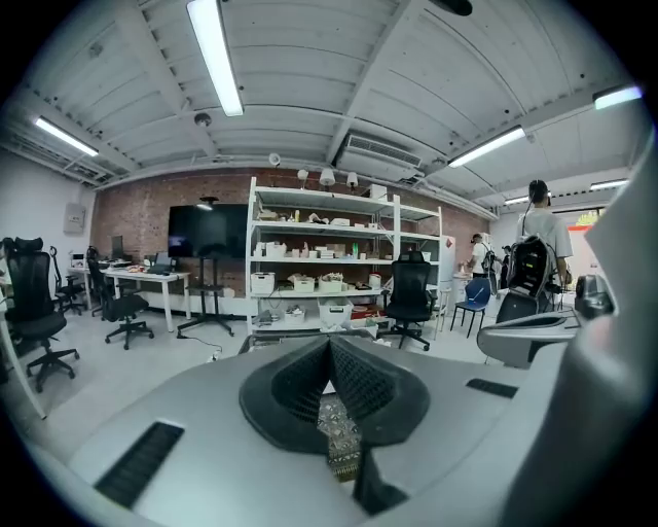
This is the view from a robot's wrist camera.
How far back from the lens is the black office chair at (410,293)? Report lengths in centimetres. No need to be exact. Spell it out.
one hundred eighty-three centimetres
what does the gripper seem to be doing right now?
nothing clear, it's not visibly holding anything
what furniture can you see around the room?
there are white metal shelves, white desks, several black office chairs and a blue chair.
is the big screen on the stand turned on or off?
the big screen looks off, since it's just dark.
